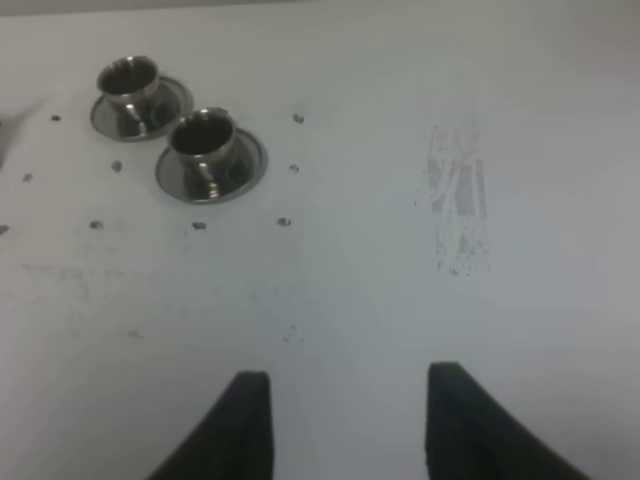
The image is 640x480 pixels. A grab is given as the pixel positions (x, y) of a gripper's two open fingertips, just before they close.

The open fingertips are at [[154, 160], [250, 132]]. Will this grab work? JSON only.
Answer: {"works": true}

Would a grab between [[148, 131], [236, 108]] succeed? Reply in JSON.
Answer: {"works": false, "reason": "misses"}

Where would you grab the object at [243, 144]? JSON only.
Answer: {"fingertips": [[157, 157], [256, 138]]}

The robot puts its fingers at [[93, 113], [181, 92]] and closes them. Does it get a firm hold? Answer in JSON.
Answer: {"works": true}

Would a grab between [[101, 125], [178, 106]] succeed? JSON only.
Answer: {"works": true}

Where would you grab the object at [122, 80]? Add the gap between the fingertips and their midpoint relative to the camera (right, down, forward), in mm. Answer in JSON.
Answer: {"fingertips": [[96, 114], [179, 87]], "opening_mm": 83, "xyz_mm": [-174, -139, 588]}

